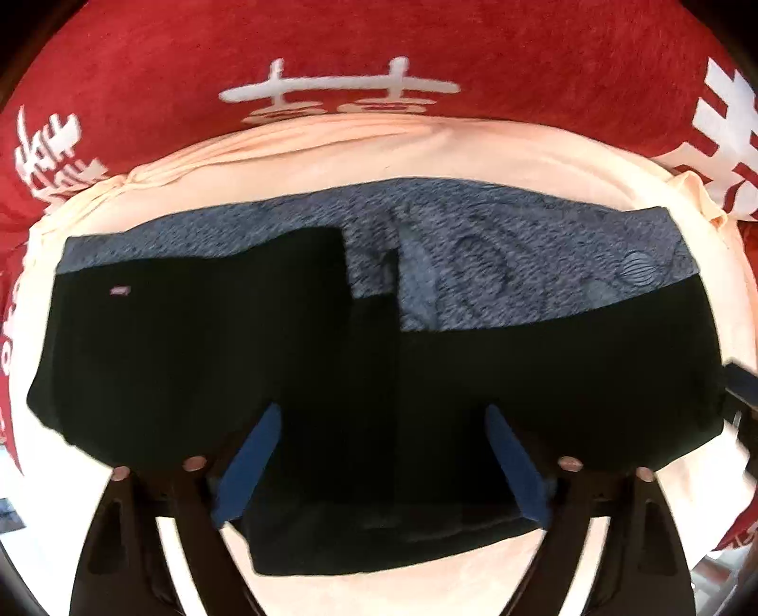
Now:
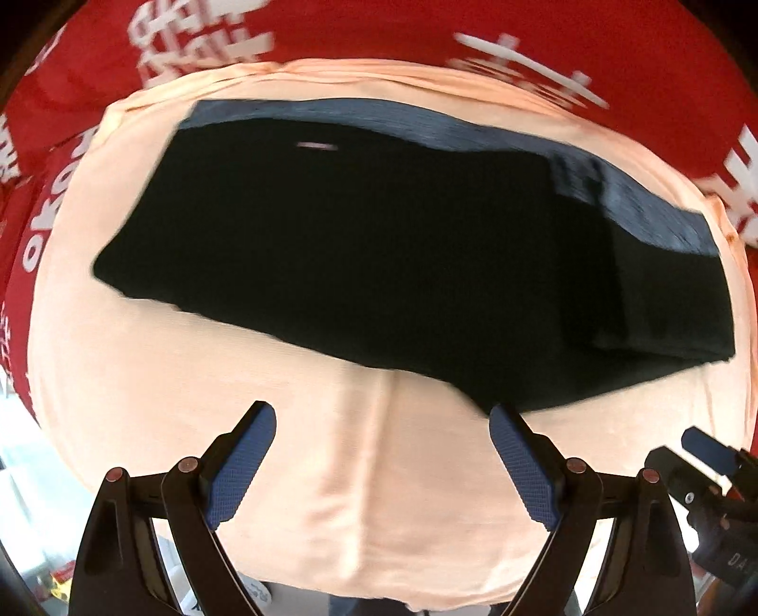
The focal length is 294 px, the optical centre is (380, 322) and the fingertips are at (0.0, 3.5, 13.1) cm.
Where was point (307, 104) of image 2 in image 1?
[125, 237]
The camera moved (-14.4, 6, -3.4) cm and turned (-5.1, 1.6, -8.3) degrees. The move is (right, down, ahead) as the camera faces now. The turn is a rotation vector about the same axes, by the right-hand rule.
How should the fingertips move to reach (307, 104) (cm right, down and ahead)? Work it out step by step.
Match in image 1: (125, 237)
Lens distortion: too large to triangulate
Depth by eye ≈ 16.7 cm
Right of the camera ≈ -5.4 cm
Down from the camera ≈ -15.9 cm
From the fingertips = (right, down, depth) - fingertips = (-5.4, -15.9, 16.7) - (0.0, 3.5, 13.1) = (-5.4, -19.4, 3.6) cm
Would closing now pinch that exact spot? no
